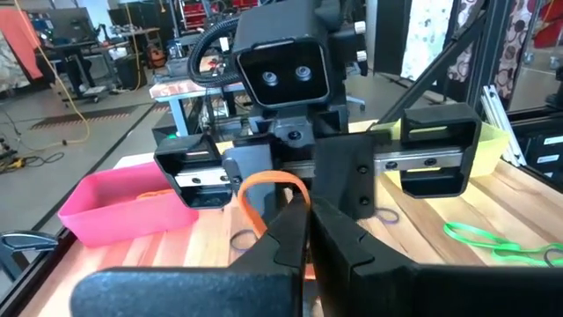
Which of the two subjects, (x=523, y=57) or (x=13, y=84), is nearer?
(x=523, y=57)

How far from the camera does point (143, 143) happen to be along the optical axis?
10.242 feet

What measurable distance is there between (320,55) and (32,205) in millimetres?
2945

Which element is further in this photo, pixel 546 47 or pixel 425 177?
pixel 546 47

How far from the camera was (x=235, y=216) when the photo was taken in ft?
1.468

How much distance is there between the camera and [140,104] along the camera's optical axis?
4540 millimetres

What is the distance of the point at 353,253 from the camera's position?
0.063 metres

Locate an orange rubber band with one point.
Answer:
(263,187)

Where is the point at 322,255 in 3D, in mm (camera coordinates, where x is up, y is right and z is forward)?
(-27, 11, 81)

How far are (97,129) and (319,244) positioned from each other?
4392 mm

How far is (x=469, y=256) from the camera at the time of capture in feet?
1.081

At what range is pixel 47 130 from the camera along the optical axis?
3.778 m

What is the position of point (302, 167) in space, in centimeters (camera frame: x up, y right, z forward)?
(-0.4, 1.1, 16.6)

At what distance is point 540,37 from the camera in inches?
131.25

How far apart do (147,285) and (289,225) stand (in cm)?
4.7

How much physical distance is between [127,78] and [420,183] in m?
5.884

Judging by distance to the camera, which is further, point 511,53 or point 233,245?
point 511,53

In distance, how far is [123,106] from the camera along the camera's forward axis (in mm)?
4552
